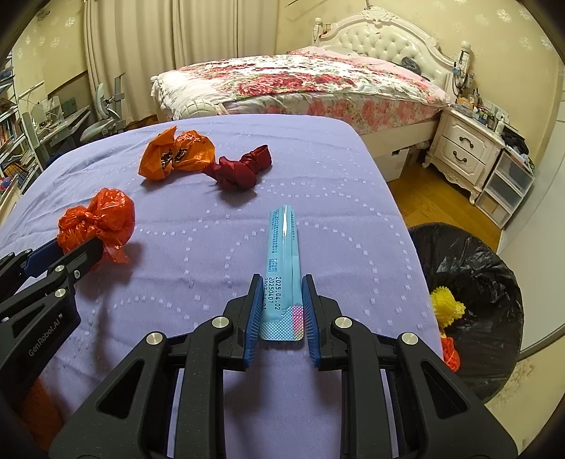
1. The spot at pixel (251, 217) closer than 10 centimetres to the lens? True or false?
False
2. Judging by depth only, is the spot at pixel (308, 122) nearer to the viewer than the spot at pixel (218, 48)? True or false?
True
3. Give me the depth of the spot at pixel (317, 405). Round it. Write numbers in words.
Eight centimetres
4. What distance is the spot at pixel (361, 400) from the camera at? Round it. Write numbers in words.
Four centimetres
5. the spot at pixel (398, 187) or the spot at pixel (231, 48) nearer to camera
The spot at pixel (398, 187)
